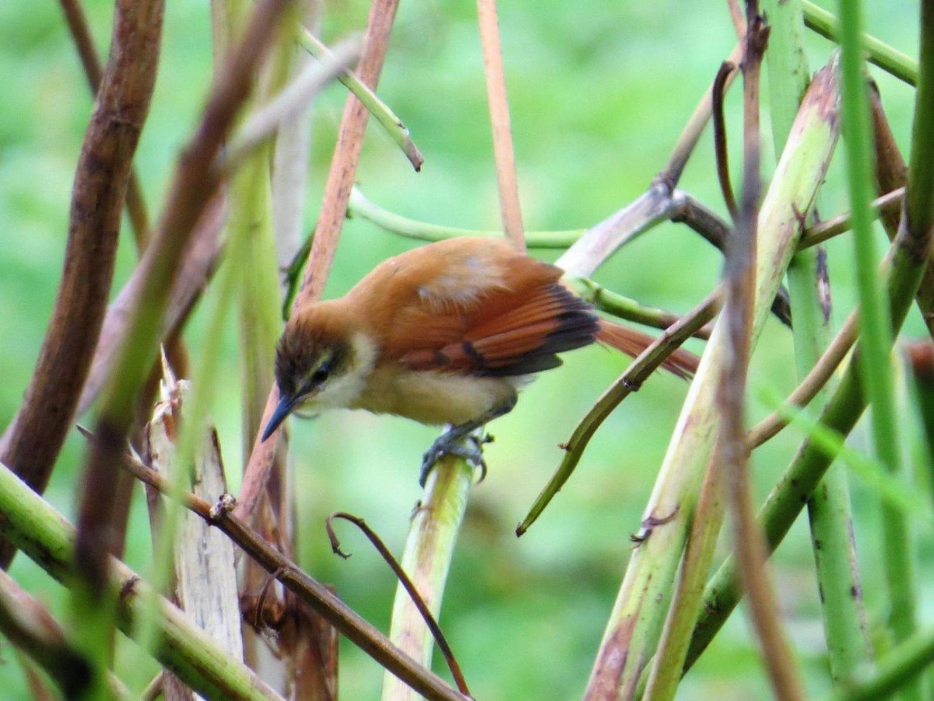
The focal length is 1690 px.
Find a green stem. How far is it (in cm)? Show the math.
Position in the image: (446, 232)
Opposite edges: (348, 213), (579, 238)
Apparent size = √((579 - 348)² + (238 - 213)²) = 232 px
Physical size ≈ 6.8 cm
Distance from the camera = focal length × physical size / apparent size = 1690 × 6.8 / 232 = 49.5 cm
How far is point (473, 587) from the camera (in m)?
0.719
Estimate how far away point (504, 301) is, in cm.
65.0
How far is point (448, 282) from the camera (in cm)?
65.7
